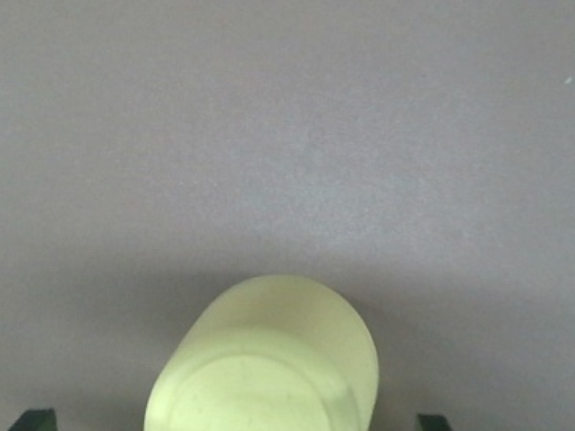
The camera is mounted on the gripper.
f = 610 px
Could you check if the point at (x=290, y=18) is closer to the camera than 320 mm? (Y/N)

Y

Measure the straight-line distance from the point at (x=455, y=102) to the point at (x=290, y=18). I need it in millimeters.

73 mm

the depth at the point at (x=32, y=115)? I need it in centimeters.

24.7 cm

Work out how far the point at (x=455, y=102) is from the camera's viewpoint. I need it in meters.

0.233 m

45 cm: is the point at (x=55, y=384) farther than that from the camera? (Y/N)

N

